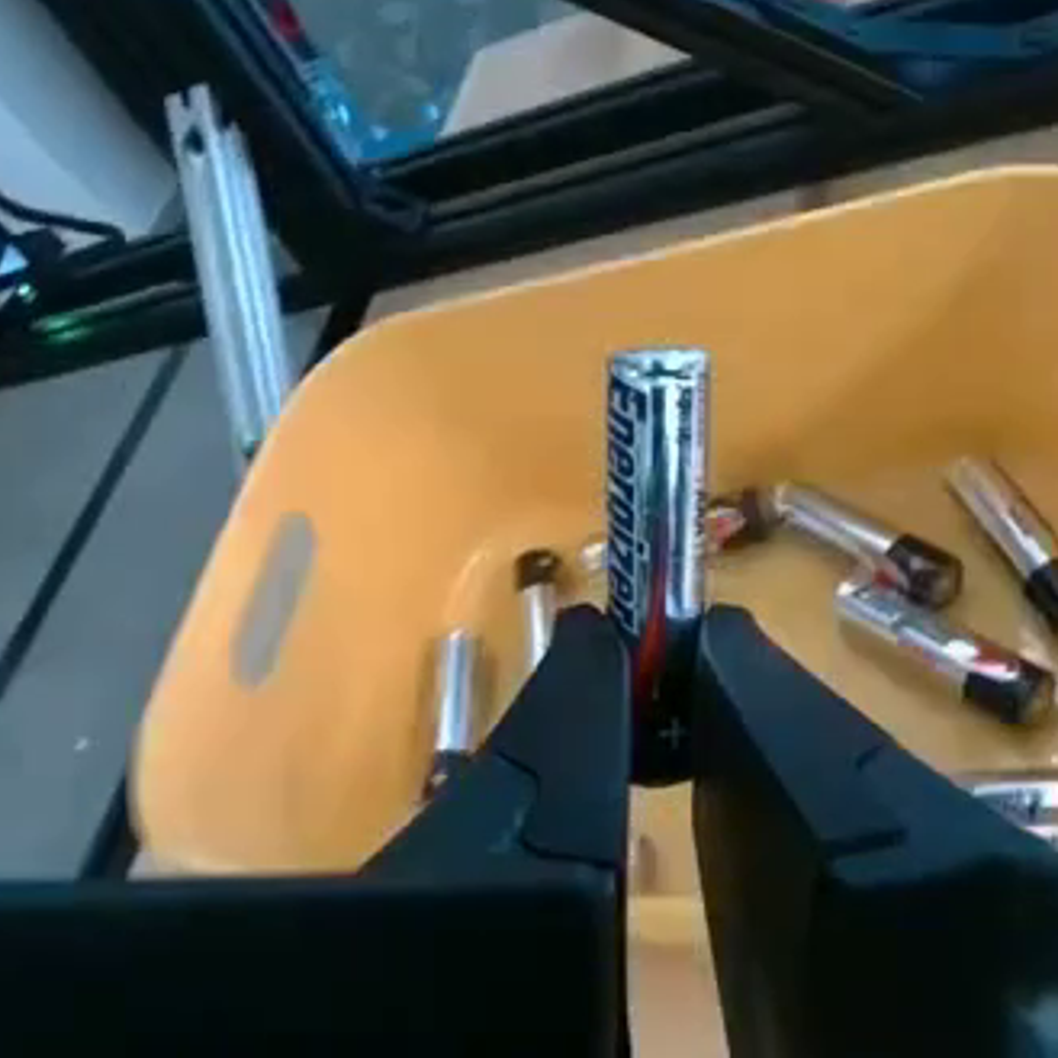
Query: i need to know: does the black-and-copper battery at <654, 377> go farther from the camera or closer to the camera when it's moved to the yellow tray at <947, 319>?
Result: Farther
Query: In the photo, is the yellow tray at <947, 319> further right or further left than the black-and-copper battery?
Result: Right
